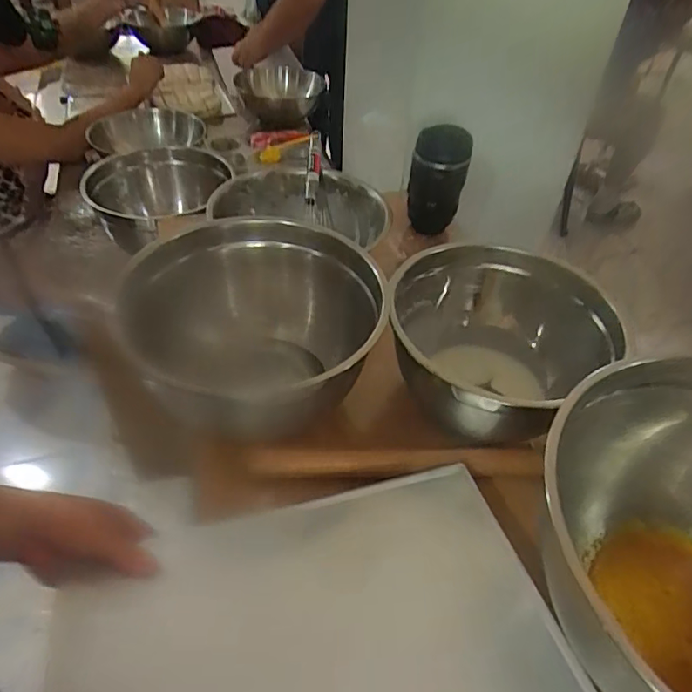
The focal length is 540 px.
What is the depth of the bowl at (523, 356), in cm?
59.0
